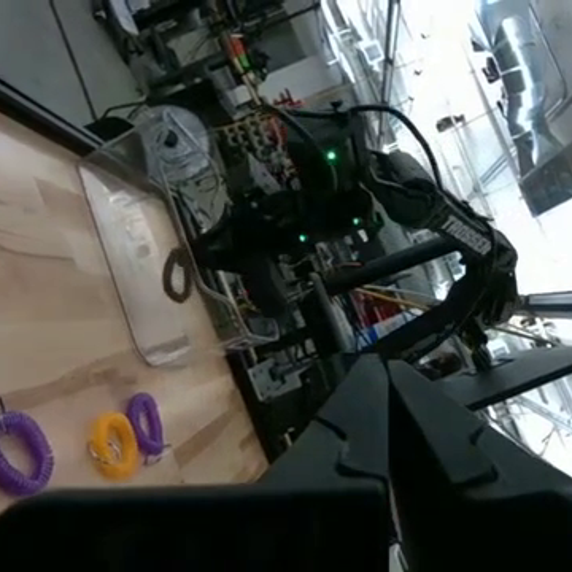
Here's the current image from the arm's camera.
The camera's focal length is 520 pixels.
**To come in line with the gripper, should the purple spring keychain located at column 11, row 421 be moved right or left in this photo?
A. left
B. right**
B.

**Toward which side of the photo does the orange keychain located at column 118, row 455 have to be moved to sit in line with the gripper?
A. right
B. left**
A.

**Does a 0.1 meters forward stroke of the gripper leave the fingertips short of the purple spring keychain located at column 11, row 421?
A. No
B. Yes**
B.

